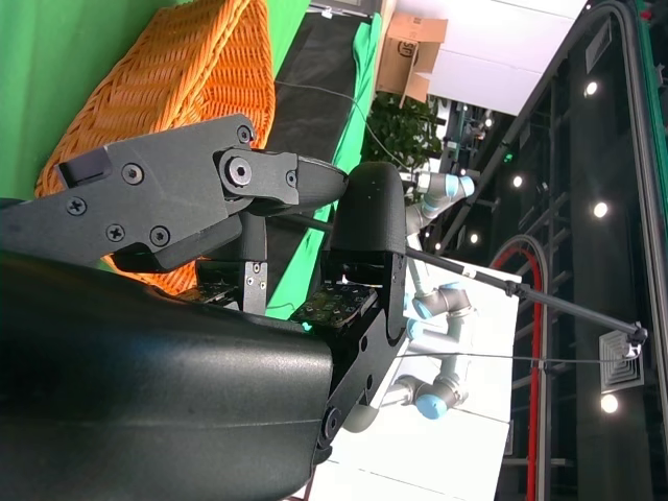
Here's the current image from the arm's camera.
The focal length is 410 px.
Is it point x=549, y=428 or point x=590, y=472 that's farther from the camera?
Answer:
Point x=549, y=428
Is it point x=529, y=169 or point x=392, y=481 that's farther from the camera?
Answer:
Point x=529, y=169
Is it point x=508, y=481 or point x=482, y=469 that's farther from the camera?
Answer:
Point x=508, y=481
How distant is point x=549, y=428 from point x=529, y=169? Roughly is fine.
Answer:
3.2 m
Estimate the camera's range to point x=567, y=173. Roughly is fine.
Answer:
4.7 m
